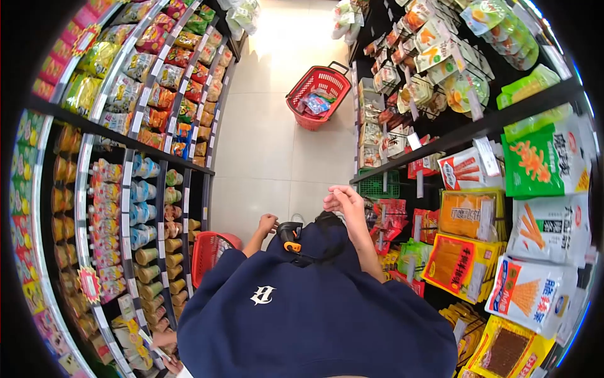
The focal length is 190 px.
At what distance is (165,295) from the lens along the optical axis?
0.787 meters

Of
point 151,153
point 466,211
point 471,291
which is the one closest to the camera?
point 471,291

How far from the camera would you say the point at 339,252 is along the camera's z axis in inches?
22.00

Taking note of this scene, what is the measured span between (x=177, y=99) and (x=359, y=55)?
1.465 meters

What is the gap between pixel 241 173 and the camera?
1700mm

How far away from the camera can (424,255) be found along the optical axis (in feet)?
2.300

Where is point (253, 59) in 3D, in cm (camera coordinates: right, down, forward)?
(-54.9, -141.9, 150.5)

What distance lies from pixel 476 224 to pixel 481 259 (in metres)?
0.115

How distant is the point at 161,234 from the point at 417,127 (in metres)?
1.713

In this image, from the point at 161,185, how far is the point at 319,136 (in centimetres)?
122.4

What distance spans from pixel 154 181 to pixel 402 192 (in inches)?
63.96

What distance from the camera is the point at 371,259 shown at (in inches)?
15.93

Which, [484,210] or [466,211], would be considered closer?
[484,210]

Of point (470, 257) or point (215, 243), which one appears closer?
point (470, 257)

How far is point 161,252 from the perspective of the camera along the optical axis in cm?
79.4

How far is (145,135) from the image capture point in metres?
0.683

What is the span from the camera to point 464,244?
0.456 m

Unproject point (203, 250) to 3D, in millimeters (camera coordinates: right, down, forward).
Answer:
(-758, 352, 1234)

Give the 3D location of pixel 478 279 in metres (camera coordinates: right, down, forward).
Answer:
(0.415, 0.189, 0.305)

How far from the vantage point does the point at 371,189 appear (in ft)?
4.719

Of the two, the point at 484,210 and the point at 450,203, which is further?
the point at 450,203

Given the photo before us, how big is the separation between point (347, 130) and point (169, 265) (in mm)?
1644

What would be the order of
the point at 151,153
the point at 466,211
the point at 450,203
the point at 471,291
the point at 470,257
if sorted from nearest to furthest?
the point at 471,291, the point at 470,257, the point at 466,211, the point at 450,203, the point at 151,153
